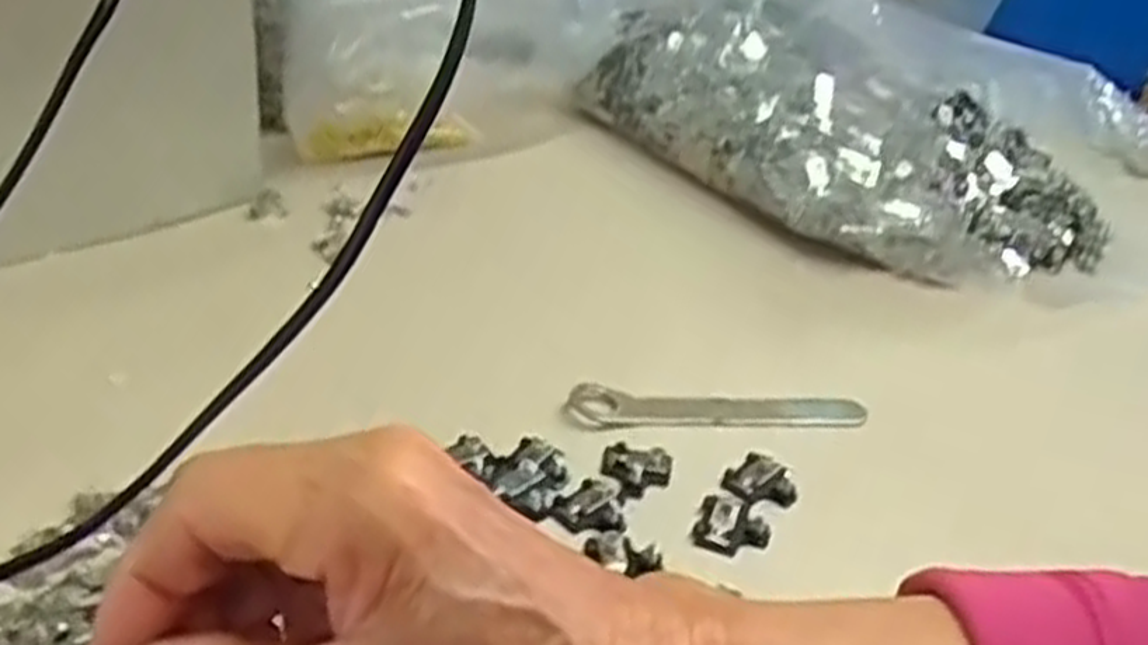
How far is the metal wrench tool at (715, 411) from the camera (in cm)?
43.6
